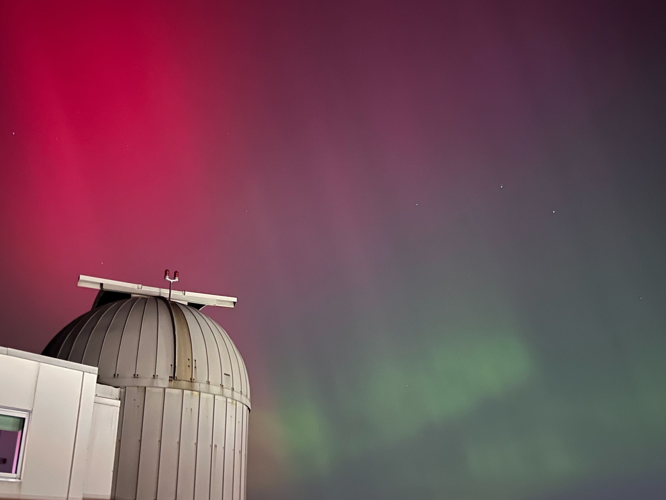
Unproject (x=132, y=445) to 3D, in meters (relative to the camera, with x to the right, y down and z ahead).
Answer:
(-4.63, 4.48, 13.83)

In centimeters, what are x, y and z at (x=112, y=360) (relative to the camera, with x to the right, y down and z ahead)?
(-538, 268, 1461)

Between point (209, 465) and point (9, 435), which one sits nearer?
point (9, 435)

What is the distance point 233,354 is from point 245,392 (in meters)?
1.09

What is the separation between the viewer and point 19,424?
10.7 meters

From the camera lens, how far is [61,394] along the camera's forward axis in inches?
446

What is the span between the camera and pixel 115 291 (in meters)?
17.2

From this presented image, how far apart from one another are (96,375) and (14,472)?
2197 millimetres

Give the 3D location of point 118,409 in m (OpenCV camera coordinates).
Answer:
(-4.55, 3.36, 12.70)

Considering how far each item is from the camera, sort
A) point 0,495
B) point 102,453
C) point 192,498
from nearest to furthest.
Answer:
1. point 0,495
2. point 102,453
3. point 192,498

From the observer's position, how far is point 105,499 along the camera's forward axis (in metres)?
11.9

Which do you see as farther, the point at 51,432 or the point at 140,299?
the point at 140,299

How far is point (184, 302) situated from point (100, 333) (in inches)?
119

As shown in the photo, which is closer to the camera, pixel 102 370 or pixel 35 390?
pixel 35 390

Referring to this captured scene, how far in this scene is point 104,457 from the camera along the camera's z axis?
12.0 meters

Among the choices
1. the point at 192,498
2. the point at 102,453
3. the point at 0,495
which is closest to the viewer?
the point at 0,495

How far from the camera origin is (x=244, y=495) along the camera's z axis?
53.3 ft

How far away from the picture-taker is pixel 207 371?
603 inches

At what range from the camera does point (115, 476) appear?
13.5 metres

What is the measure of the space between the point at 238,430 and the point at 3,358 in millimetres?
6763

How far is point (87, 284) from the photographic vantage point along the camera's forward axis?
1685 cm

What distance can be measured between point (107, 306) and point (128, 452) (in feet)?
13.7

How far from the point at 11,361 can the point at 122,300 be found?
5.67 meters
